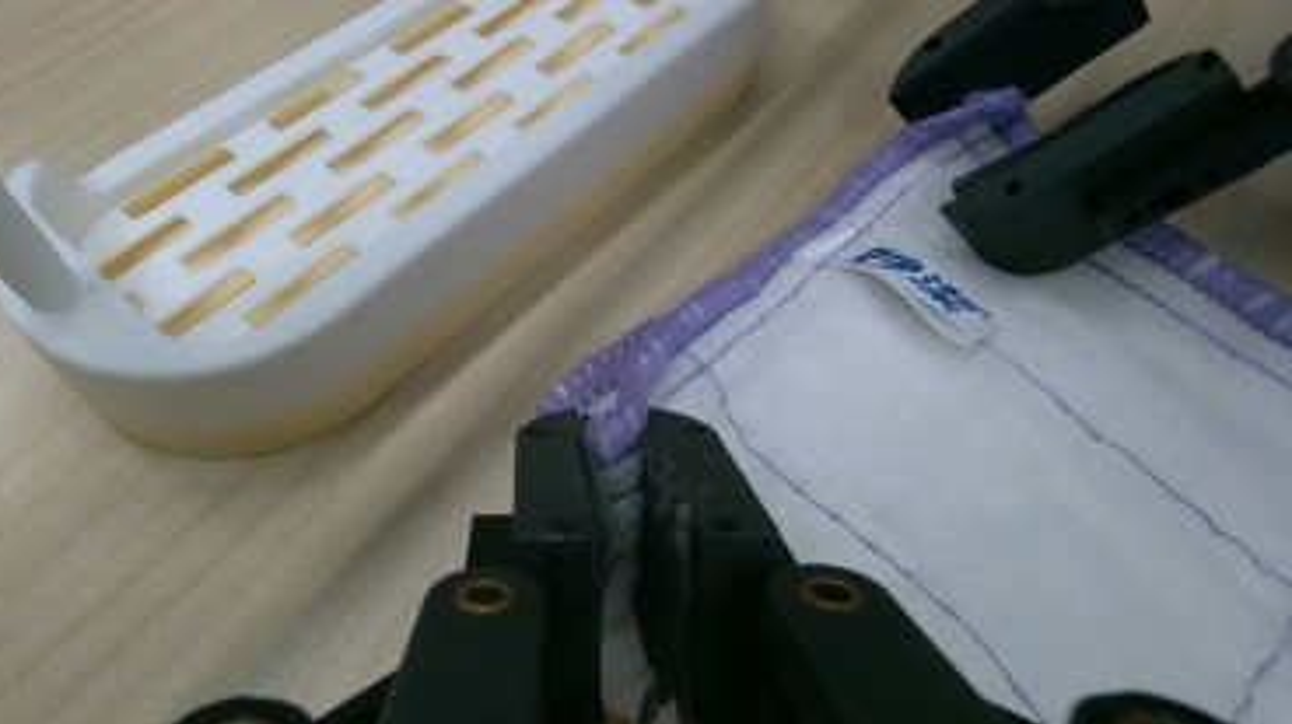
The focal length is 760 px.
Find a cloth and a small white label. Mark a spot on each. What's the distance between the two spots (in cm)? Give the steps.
Cloth: at (1017, 449), depth ~ 10.2 cm
Small white label: at (961, 320), depth ~ 11.3 cm
Gap in the image plane ~ 1.9 cm
Depth gap = 11.3 - 10.2 = 1.1 cm
Straight-line distance = sqrt(gap in the image plane**2 + depth gap**2) = sqrt(1.9**2 + 1.1**2) = 2.2 cm
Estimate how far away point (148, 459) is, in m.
0.124
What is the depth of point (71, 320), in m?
0.106
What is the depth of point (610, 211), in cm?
15.1
